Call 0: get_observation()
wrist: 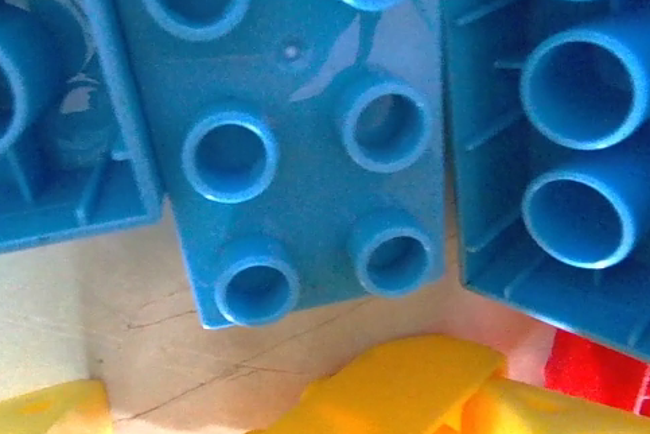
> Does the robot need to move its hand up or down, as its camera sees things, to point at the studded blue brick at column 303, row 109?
Up.
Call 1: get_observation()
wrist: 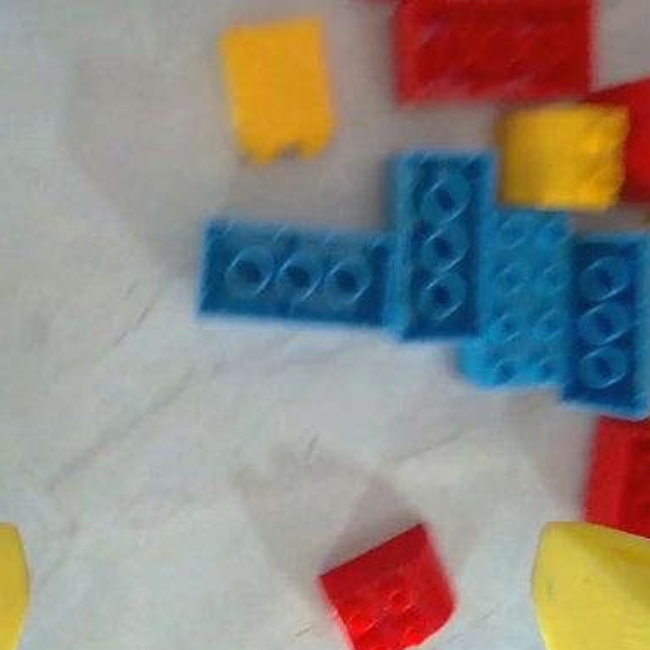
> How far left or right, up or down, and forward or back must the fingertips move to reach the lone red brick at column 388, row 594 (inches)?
Right 1.6 inches / down 4.9 inches / forward 4.0 inches.
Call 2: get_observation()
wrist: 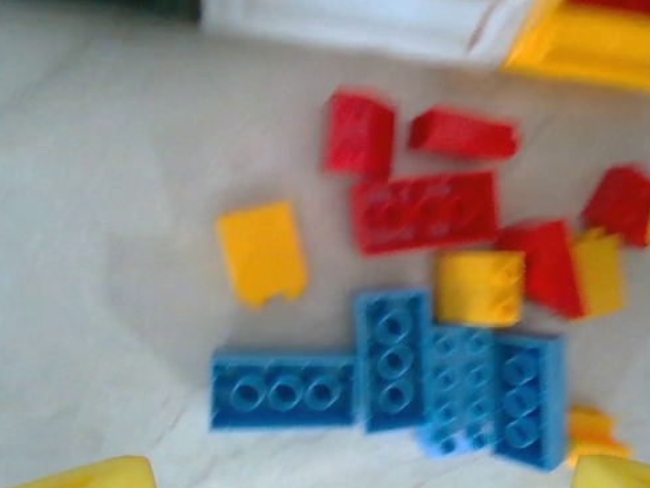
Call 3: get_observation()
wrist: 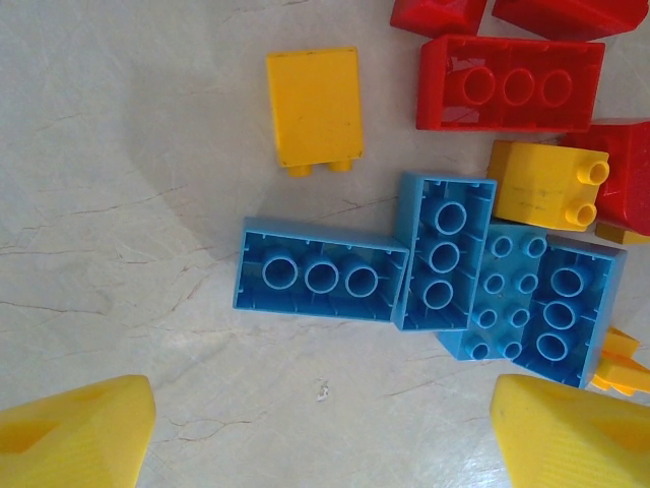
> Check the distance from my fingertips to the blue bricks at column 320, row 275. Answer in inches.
2.6 inches.
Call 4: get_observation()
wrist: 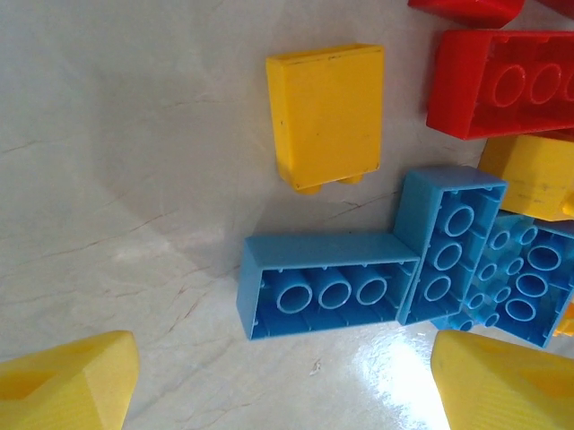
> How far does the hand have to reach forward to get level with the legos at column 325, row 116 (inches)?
1.5 inches.
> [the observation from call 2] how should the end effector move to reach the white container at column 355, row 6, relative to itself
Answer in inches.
Left 0.1 inches / up 3.2 inches / forward 5.9 inches.
